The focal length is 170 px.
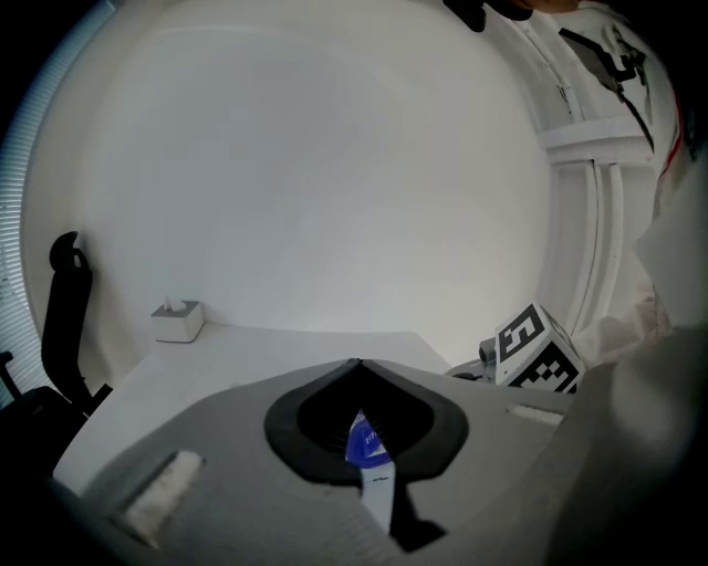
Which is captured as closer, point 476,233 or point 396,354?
point 396,354

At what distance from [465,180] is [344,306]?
62.9 cm

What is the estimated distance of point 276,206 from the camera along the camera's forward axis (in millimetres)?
393

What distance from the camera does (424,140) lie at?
431 millimetres

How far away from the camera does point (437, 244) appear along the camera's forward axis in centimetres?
53.0

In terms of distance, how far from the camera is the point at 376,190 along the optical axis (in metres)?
0.442

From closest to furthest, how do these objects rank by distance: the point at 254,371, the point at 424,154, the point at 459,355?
the point at 254,371 → the point at 424,154 → the point at 459,355

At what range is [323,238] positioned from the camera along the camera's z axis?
17.44 inches

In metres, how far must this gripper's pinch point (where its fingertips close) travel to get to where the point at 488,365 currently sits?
0.159

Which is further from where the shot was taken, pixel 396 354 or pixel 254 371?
pixel 396 354

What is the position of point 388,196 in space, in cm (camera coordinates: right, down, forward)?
(10.0, -24.5, 45.3)

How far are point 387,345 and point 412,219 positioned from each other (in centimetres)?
40.2

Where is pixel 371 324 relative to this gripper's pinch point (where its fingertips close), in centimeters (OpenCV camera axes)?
(4.7, 9.6, 43.5)

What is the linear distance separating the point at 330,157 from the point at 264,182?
0.613 feet

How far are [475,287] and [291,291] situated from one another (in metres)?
0.719

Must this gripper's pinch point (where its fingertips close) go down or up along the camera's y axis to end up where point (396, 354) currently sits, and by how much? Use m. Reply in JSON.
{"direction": "down", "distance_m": 0.167}

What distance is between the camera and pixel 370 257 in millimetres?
486

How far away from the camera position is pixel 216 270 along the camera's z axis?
0.390 meters

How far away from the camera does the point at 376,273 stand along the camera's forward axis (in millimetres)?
504

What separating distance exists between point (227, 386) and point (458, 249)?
77.3cm

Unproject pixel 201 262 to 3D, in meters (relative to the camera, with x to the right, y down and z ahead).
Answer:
(-0.431, -0.049, 0.373)

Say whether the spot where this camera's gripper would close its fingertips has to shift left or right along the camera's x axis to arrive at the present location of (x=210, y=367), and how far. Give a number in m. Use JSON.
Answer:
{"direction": "left", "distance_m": 0.316}

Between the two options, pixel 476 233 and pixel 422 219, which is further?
pixel 476 233

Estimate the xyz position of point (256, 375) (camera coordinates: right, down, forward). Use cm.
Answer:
(-20.7, 20.2, 29.3)

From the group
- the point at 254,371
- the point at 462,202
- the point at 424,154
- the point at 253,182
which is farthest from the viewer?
the point at 462,202

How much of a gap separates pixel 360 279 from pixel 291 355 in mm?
283

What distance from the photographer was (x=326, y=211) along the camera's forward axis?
1.403 feet
